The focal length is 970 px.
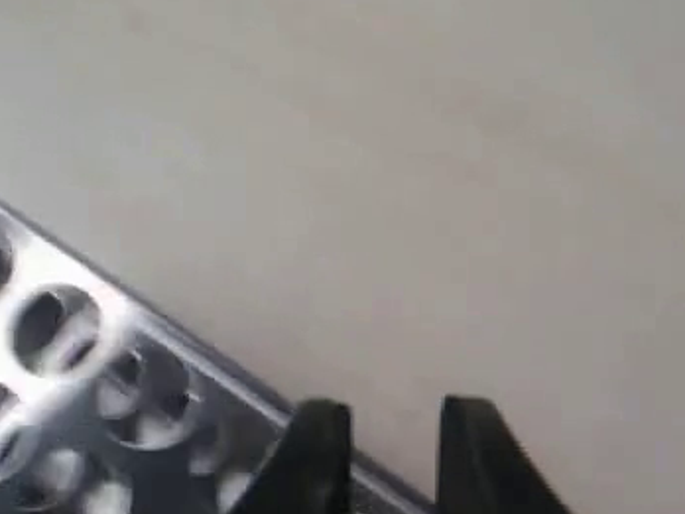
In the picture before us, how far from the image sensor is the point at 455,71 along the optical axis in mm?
345

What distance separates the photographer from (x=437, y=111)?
1.111ft

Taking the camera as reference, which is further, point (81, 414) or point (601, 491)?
point (601, 491)

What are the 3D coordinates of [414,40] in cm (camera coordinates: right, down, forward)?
(2.6, -7.9, 35.1)

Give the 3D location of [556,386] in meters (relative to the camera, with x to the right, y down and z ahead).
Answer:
(0.066, 0.040, 0.297)

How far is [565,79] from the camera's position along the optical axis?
1.115 feet

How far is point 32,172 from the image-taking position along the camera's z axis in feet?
1.11

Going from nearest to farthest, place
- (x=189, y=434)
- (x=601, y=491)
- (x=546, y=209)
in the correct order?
1. (x=189, y=434)
2. (x=601, y=491)
3. (x=546, y=209)

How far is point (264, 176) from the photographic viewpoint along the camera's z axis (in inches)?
13.13

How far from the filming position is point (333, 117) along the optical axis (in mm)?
341

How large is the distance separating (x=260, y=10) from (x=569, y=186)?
13.3 centimetres

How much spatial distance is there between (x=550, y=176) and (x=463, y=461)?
23.8 cm

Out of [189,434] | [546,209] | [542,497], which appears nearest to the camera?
[542,497]

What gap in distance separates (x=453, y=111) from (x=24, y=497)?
19.4 cm

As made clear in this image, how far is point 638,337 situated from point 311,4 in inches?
6.68

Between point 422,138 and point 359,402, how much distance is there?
0.10 metres

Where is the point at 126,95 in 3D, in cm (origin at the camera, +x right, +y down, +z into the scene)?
(-7.7, -5.8, 35.0)

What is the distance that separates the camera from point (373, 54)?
0.35 meters

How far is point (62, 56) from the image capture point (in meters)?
0.36

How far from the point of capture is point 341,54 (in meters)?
0.35

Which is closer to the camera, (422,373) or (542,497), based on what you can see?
(542,497)

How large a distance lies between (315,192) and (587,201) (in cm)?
9.2

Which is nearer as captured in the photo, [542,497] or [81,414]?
[542,497]
